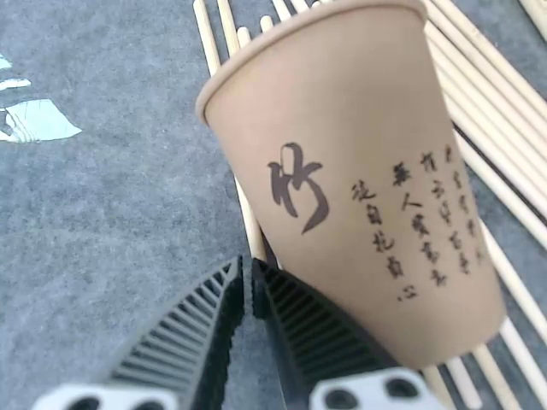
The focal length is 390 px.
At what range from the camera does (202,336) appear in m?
0.09

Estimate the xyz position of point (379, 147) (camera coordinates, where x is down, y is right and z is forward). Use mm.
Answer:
(-14, 25, 90)

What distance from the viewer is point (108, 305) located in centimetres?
14.8

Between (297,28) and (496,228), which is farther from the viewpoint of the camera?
(496,228)

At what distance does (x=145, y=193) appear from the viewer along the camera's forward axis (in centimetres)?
15.9

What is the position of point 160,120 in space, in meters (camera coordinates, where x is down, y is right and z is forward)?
(-0.037, -0.049, 0.168)

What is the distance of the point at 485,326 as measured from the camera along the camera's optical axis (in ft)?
0.31

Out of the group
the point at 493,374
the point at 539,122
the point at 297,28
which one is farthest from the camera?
the point at 539,122

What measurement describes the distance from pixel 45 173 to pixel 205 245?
0.07 metres

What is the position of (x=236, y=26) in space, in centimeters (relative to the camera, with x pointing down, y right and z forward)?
(-8.4, -1.7, 18.2)

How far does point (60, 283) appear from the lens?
0.491 ft

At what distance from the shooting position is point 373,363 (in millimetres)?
79

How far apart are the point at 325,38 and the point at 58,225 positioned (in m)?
0.13

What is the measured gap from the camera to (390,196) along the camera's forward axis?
0.09m

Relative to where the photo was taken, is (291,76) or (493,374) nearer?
(291,76)

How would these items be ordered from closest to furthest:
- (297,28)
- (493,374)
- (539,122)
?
(297,28) < (493,374) < (539,122)

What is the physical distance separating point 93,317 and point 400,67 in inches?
5.31

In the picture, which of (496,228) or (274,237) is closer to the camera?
(274,237)

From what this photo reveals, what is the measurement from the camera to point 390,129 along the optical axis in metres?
0.09

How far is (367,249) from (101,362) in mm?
110

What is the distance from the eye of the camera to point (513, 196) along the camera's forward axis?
154mm

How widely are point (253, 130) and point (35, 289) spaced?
112mm

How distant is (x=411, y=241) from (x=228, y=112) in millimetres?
56
